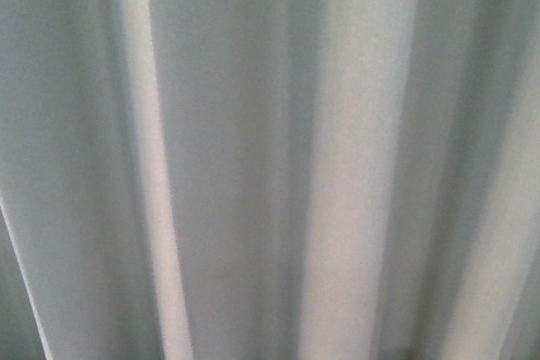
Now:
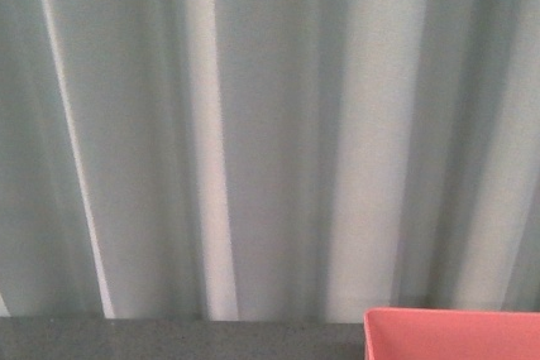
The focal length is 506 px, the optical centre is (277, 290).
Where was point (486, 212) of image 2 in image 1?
[476, 278]
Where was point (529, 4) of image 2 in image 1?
[535, 52]
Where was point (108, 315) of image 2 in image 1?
out of view
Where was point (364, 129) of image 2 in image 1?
[338, 187]
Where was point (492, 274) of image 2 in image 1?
[481, 343]
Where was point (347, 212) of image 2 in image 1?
[318, 275]
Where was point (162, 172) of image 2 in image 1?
[109, 222]
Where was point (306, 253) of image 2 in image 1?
[275, 309]
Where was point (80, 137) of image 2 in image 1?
[5, 190]
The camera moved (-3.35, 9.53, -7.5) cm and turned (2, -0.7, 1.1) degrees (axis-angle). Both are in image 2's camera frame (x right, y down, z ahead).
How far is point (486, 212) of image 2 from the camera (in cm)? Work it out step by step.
In image 1: (476, 278)
Lens distortion: small
With the camera's turn undone = (476, 278) rotated by (-2, 0.7, -1.1) degrees = (483, 292)
Disparity in y = 292 − 212 = 80 px
Pixels from centre = 292 − 290 = 2 px
Depth = (focal length × move down − pixels from centre × move ahead) / disparity = (506 × 9.53 − 2 × (-7.5)) / 80 = (4822.18 − (-15)) / 80 = 4837.18 / 80 = 60.5 cm
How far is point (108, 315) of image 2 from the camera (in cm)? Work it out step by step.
In image 1: out of view, so can't triangulate
Estimated depth ≈ 68.0 cm
